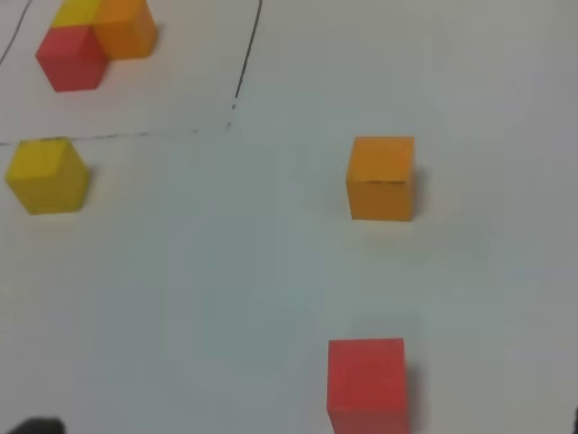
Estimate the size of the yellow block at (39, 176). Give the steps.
Physical span ≈ 6.3 cm
Opposite edges: (6, 178), (88, 174)
Span in pixels = sqrt((88 - 6)^2 + (178 - 174)^2) = 82 px
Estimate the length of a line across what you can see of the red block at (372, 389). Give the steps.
Physical span ≈ 4.0 cm
Opposite edges: (328, 389), (407, 389)
Span in pixels = 407 - 328 = 79 px
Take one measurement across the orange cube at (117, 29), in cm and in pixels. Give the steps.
Physical span ≈ 5.9 cm
Opposite edges: (94, 29), (156, 29)
Span in pixels = 156 - 94 = 62 px
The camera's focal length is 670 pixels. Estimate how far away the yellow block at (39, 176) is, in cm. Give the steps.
Depth = focal length * physical span / span in pixels = 670 * 6.3 / 82 = 51.5 cm
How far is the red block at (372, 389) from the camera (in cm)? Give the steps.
Depth = focal length * physical span / span in pixels = 670 * 4.0 / 79 = 33.9 cm
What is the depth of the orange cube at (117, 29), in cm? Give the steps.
Depth = focal length * physical span / span in pixels = 670 * 5.9 / 62 = 63.8 cm
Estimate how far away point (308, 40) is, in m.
0.613
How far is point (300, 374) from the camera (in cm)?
40.4
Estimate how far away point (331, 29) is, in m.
0.618
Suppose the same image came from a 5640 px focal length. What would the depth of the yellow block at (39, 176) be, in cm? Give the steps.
Depth = focal length * physical span / span in pixels = 5640 * 6.3 / 82 = 433.3 cm
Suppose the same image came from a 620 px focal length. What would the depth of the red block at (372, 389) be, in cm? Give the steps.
Depth = focal length * physical span / span in pixels = 620 * 4.0 / 79 = 31.4 cm
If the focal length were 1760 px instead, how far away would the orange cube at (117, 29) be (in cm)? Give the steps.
Depth = focal length * physical span / span in pixels = 1760 * 5.9 / 62 = 167.5 cm
